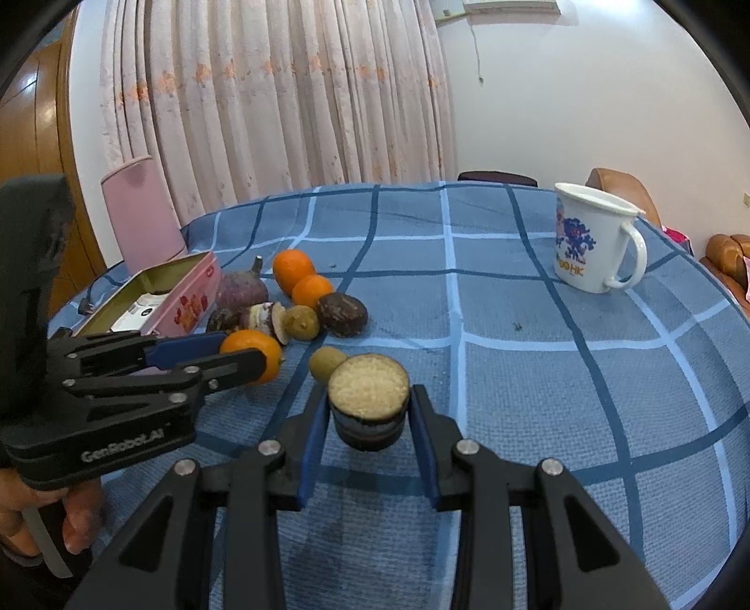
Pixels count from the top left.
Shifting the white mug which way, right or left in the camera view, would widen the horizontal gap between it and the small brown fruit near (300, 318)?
Right.
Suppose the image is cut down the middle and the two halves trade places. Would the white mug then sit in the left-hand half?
Yes.
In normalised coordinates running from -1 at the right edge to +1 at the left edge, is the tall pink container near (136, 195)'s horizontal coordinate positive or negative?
Positive.
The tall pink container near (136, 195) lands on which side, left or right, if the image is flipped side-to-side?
Right.
